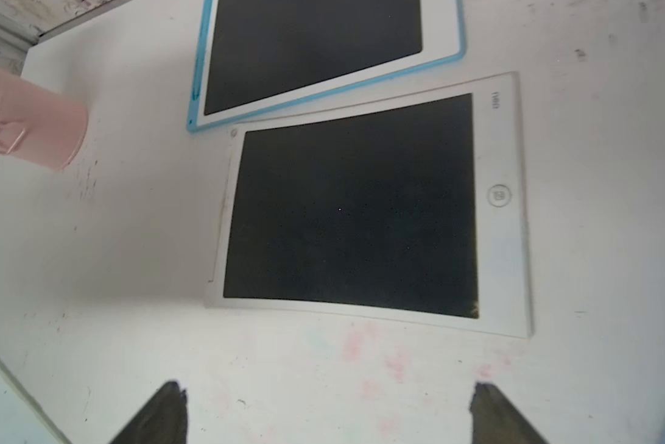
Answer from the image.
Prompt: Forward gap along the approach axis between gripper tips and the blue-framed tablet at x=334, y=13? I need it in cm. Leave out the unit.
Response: 33.0

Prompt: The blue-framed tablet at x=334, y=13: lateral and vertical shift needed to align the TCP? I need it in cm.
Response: 1.1 right, 4.2 up

